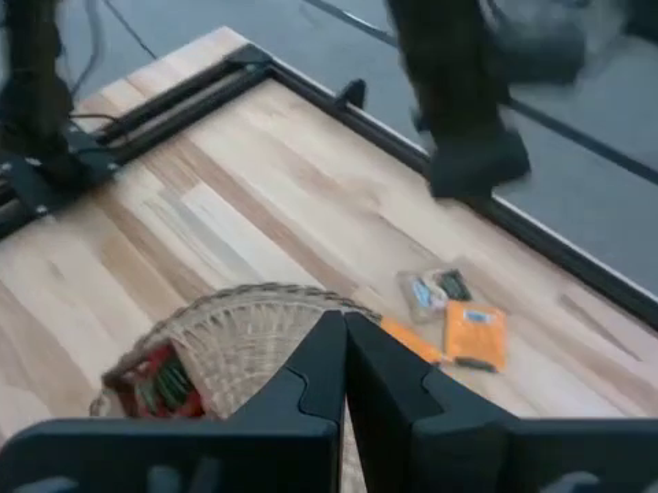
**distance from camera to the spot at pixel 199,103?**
Looks like 68.6 cm.

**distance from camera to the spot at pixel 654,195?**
Looks like 177.3 cm.

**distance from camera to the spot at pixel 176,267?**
Looks like 53.7 cm.

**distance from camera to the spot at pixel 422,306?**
Looks like 52.1 cm.

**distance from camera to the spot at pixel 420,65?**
Looks like 30.2 cm.

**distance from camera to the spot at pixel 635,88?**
Looks like 212.9 cm.

